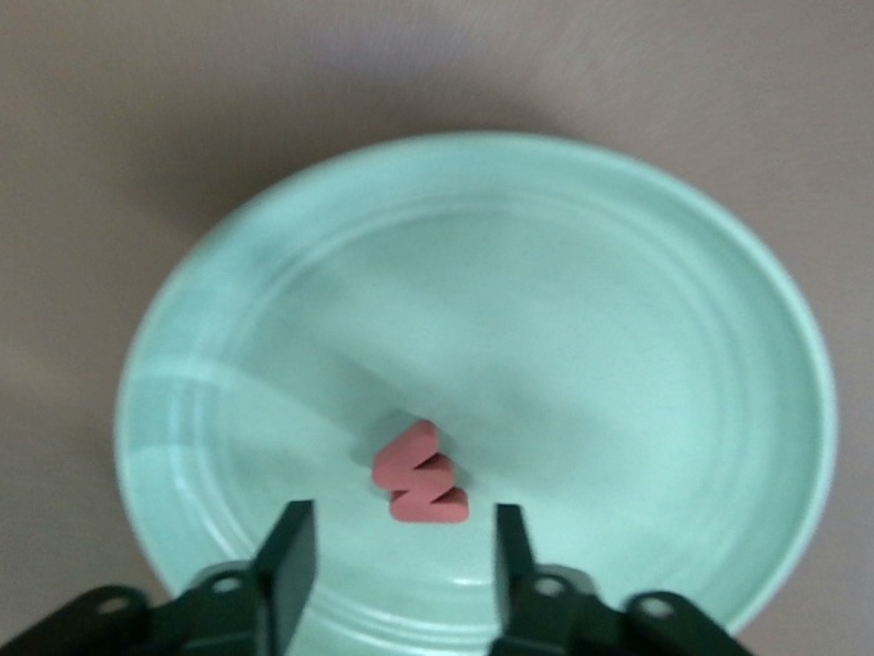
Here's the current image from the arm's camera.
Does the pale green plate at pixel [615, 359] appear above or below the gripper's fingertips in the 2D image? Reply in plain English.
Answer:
The pale green plate at pixel [615, 359] appears above the gripper's fingertips in the 2D image.
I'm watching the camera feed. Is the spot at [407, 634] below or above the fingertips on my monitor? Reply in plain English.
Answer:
In the image, the spot at [407, 634] is below the fingertips.
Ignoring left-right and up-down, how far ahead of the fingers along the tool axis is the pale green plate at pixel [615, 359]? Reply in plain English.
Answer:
To be level with the pale green plate, the gripper must still advance 0.017 metres.
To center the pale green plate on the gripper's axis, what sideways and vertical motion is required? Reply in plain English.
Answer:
Lining the jaws up with the pale green plate requires a translation of 0.061 metres to the right and 0.046 metres up.
